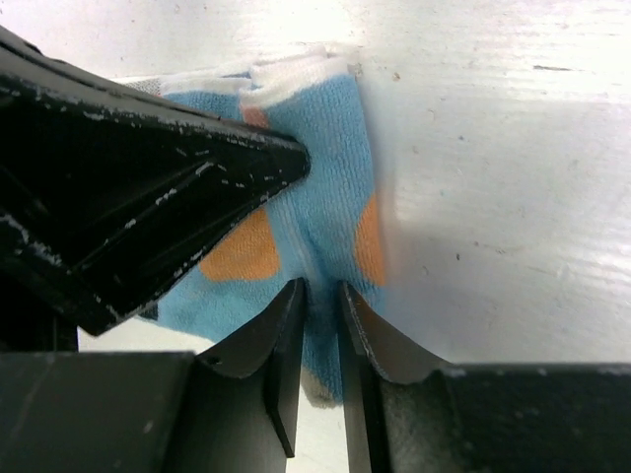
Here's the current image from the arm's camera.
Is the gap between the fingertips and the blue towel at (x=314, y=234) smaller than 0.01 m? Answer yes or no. No.
